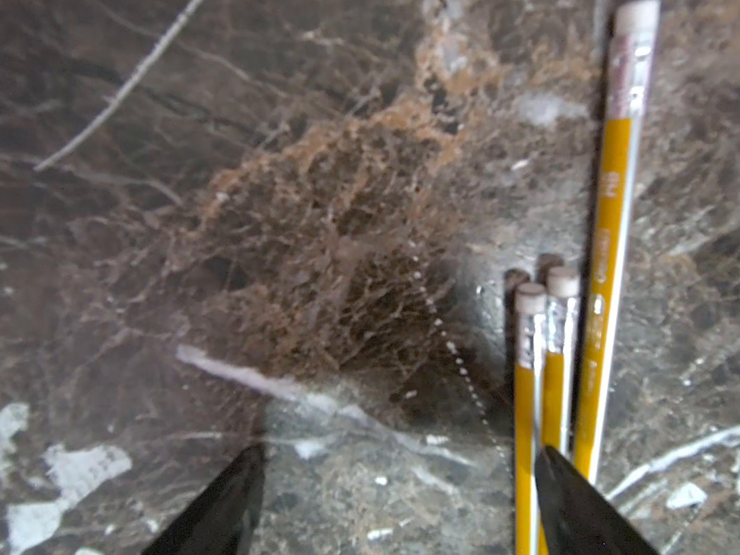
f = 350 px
Q1. Work out how far left or right the yellow pencil at (634, 32) is from the claw.
A1. 46 mm to the right.

Q2. From the hand camera, give the yellow pencil at (634, 32)'s vertical offset from the gripper centerline.
A2. 96 mm up.

Q3. How far does the hand have to reach forward to get level with the yellow pencil at (634, 32)?
A3. 18 mm.

